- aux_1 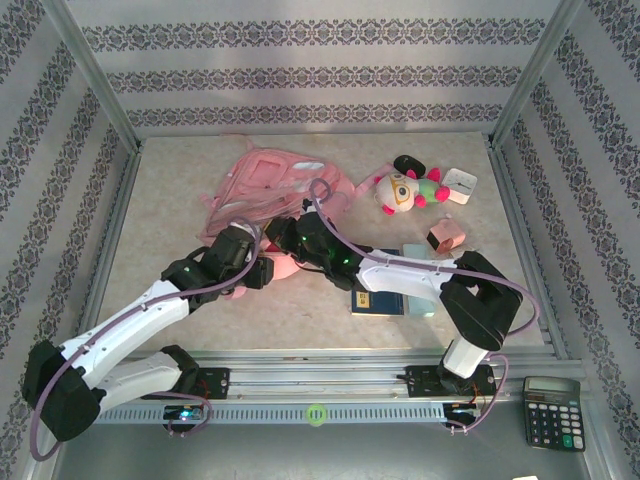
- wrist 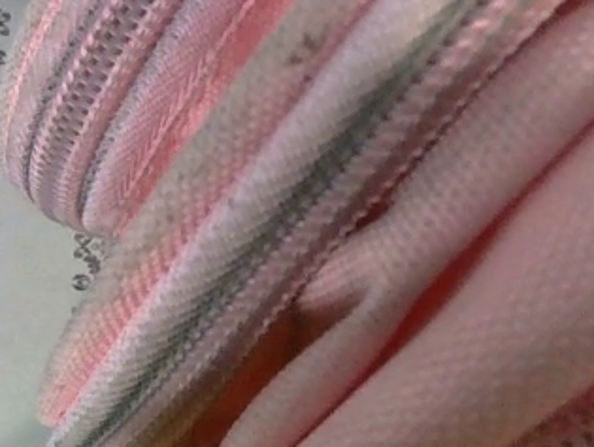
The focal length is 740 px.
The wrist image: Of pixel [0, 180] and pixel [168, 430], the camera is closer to pixel [168, 430].
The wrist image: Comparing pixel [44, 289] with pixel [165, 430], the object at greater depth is pixel [44, 289].
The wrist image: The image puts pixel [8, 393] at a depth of 54.9 centimetres.
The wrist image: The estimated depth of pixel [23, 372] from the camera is 55.7 centimetres.
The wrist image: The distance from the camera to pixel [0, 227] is 56.6 centimetres.
